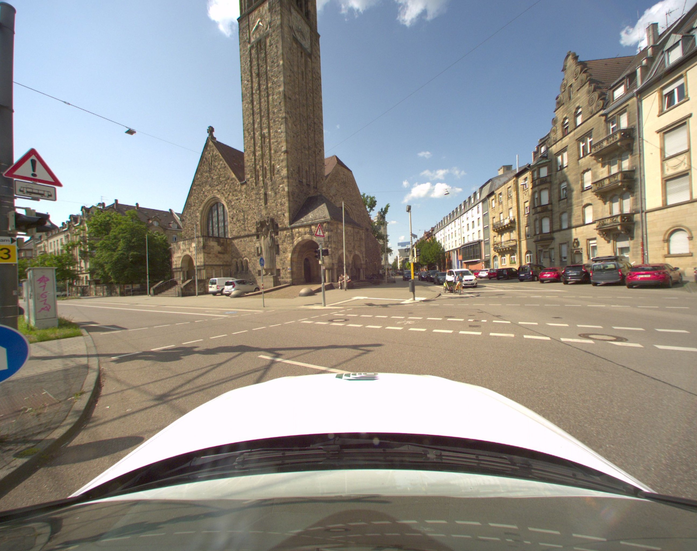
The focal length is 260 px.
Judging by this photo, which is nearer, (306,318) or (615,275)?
(306,318)

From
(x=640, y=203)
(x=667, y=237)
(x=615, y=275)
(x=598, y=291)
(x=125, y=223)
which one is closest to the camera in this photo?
(x=598, y=291)

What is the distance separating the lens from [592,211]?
27.3m

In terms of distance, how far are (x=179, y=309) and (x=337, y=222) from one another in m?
15.6

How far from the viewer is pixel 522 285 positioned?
23686mm

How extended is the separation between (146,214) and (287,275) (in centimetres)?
6533

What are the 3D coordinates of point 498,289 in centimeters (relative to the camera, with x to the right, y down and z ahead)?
(1096, 115, 1973)

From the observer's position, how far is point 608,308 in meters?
9.33

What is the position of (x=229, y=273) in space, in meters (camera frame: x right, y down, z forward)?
(-15.88, -0.02, 33.37)

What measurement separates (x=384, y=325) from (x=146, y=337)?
266 inches

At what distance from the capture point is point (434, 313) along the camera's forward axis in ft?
33.5

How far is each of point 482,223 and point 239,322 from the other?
57729mm

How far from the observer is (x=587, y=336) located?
19.1 ft

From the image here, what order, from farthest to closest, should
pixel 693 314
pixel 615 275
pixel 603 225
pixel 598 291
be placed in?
pixel 603 225 > pixel 615 275 > pixel 598 291 > pixel 693 314

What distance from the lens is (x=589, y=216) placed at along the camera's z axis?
1091 inches

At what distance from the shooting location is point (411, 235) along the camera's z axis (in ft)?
53.5

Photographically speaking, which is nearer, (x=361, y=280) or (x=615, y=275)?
(x=615, y=275)

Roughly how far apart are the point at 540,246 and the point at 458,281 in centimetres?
2579

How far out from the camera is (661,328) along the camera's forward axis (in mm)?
6203

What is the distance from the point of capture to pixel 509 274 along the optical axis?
3386 cm

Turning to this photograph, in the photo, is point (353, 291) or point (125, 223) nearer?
point (353, 291)

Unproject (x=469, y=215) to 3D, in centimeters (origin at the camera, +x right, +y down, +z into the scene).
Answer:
(2840, -1412, 6356)

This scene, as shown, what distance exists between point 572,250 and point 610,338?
31676 mm
